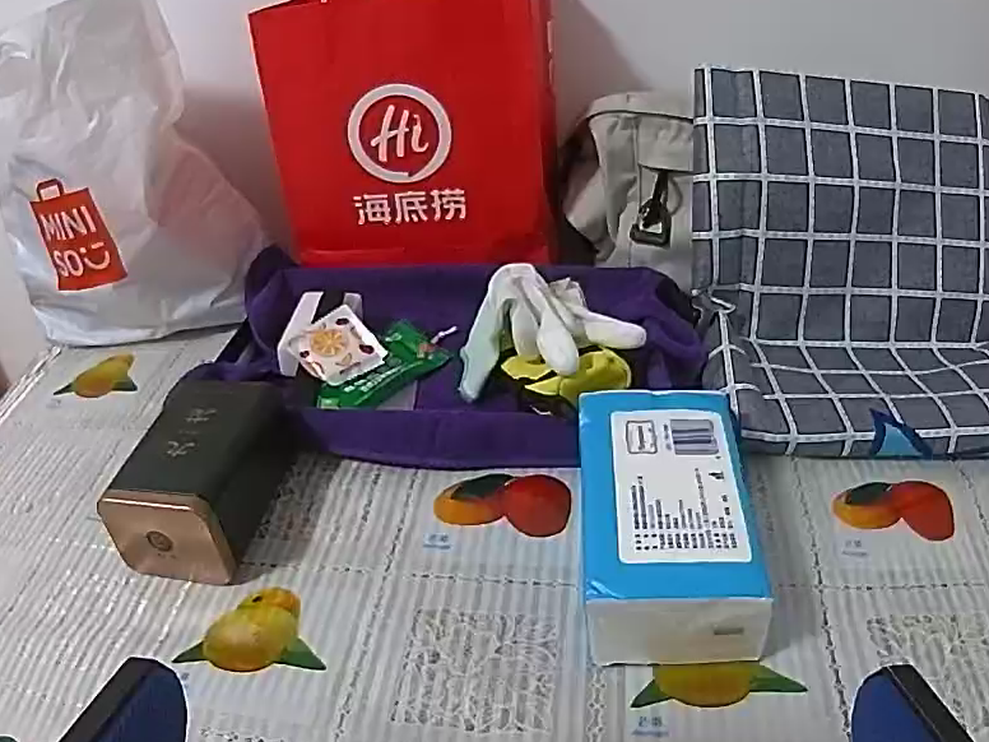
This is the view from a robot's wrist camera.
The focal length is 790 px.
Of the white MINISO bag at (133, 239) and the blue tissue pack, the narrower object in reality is the blue tissue pack.
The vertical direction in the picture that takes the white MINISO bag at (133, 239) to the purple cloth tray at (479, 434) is down.
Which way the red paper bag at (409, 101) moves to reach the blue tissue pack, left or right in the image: right.
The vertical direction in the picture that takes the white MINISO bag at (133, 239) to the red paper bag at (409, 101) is up.
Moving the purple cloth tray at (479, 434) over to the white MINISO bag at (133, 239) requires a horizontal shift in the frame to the left.
